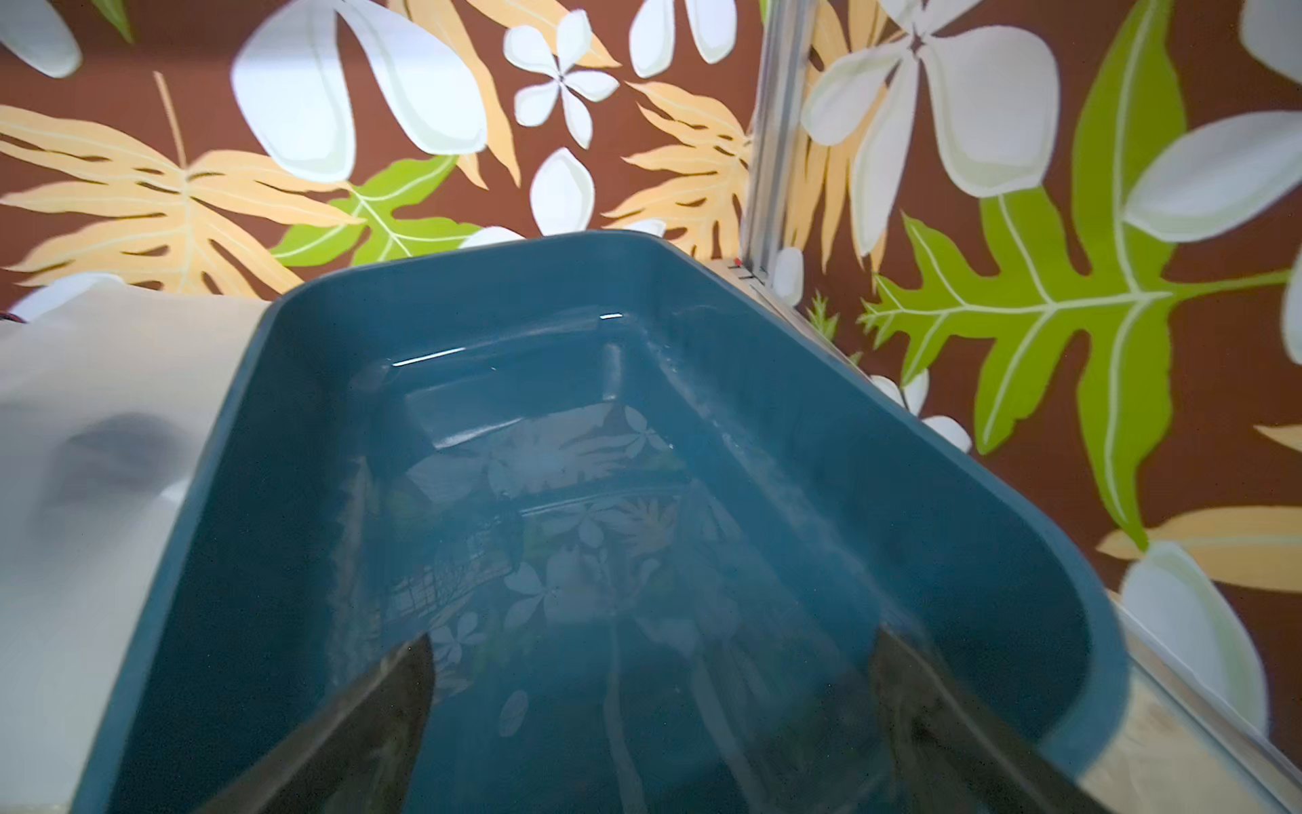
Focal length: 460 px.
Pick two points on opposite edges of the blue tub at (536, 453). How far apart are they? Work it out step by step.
Actual size ≈ 27.2 cm
Edge pixels: (177, 523), (1047, 521)
Size in the image = √((1047 - 177)² + (523 - 521)²) = 870 px
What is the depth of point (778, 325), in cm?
23.0
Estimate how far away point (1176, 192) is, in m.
0.200
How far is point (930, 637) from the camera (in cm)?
17.0
